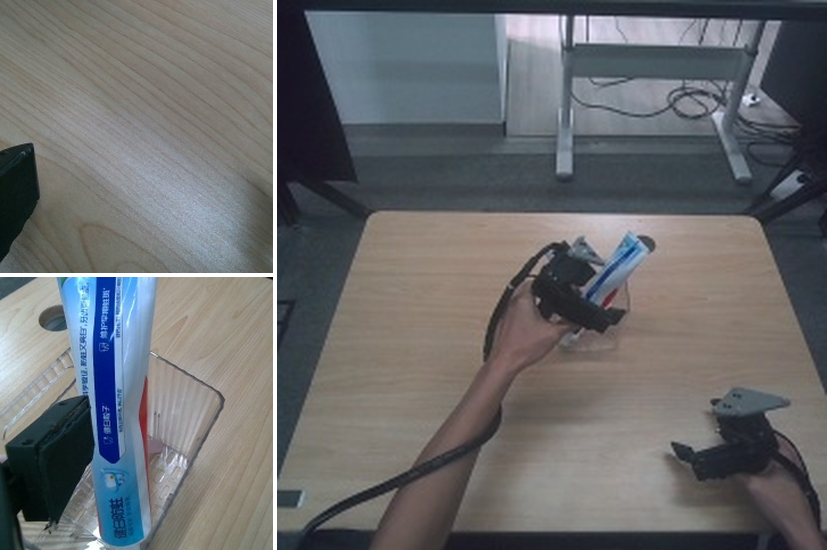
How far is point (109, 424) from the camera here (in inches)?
5.23

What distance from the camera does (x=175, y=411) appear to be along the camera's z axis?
0.584ft

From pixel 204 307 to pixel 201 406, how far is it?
0.756 ft

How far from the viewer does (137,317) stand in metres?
0.123

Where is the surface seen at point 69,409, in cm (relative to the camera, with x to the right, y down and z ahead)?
(-2.3, -0.1, 9.0)

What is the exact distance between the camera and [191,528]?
19.8 cm

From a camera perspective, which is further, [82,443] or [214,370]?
[214,370]

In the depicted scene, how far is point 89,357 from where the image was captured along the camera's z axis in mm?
126

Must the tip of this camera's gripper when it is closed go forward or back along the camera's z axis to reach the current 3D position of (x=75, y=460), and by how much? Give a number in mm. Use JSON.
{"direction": "back", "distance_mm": 18}

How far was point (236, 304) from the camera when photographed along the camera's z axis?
327mm

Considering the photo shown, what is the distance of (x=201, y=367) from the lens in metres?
0.278

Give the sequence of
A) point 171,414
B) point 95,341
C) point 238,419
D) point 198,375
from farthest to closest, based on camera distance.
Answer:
point 198,375 → point 238,419 → point 171,414 → point 95,341

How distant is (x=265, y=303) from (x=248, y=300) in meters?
0.025

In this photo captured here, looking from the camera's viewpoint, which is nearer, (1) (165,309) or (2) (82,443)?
(2) (82,443)

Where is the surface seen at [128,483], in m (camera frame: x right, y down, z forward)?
(-0.004, 0.040, 0.145)

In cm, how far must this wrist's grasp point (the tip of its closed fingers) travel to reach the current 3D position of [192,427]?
7.8

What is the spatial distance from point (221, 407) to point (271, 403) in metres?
0.153

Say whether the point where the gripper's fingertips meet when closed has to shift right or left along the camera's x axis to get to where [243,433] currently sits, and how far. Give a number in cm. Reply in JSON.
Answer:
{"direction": "right", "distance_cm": 8.6}

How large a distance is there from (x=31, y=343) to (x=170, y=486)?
0.231m

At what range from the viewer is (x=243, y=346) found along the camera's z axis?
289mm

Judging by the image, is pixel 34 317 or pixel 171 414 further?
pixel 34 317

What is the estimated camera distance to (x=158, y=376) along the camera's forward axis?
0.160 metres

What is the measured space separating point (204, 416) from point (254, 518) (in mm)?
111

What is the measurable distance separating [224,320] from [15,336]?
0.854ft

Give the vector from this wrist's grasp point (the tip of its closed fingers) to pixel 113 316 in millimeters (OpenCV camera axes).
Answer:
(-32, -42, 15)

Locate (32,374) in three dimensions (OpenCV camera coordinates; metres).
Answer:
(-0.111, -0.043, 0.288)

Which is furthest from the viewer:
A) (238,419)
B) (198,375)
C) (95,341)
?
(198,375)
